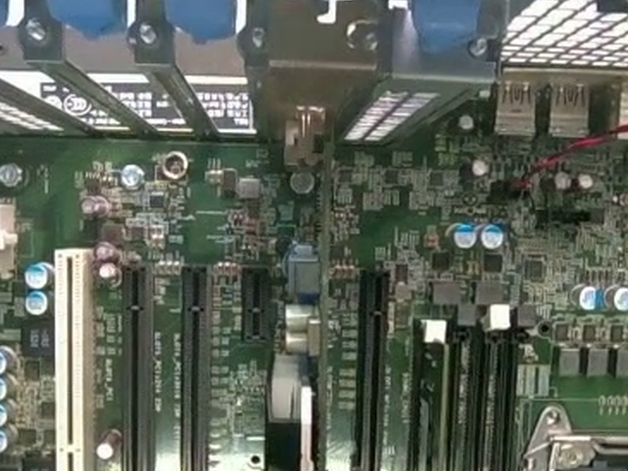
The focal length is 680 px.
The surface at (427, 11) to the surface at (556, 200), how far, in meters? No need to be exact. 0.14
Looking at this photo, what's the depth of the surface at (74, 143), in meters? No need to be exact. 0.23
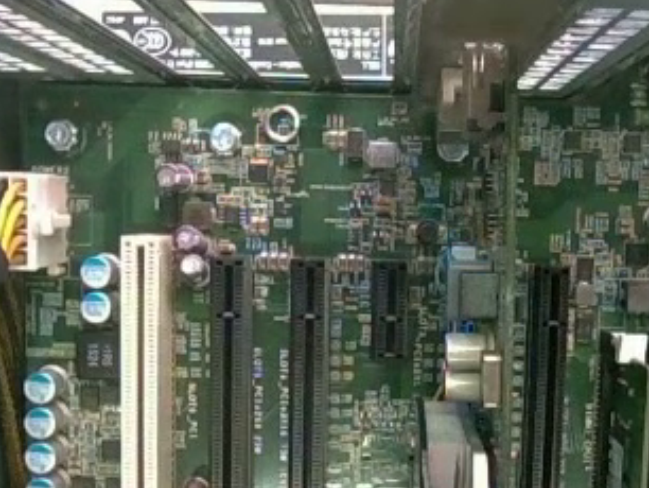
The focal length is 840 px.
The surface at (34, 389) to the surface at (537, 376), how far, in meters? No need to be exact. 0.13
Looking at this photo, what's the depth of the surface at (34, 389), in meters? No need to be exact. 0.22
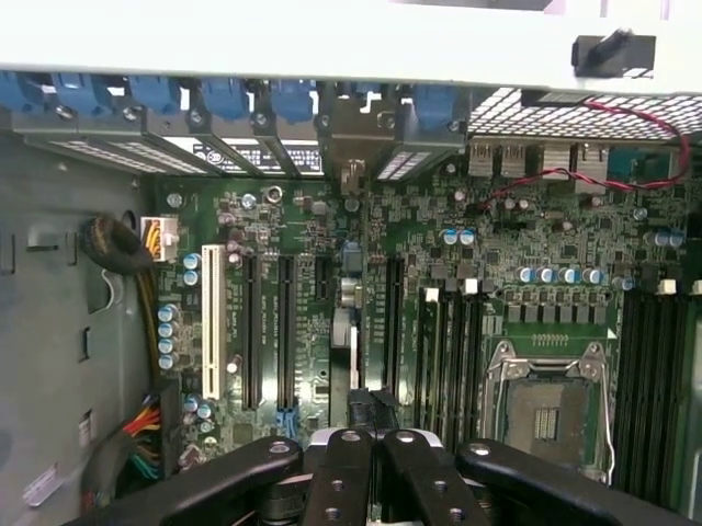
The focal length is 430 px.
The surface at (548, 206) to the surface at (294, 261), how far, in meters? No need to be exact. 0.15
Looking at this photo, what's the depth of the surface at (573, 307), in meters? No need to be exact. 0.25
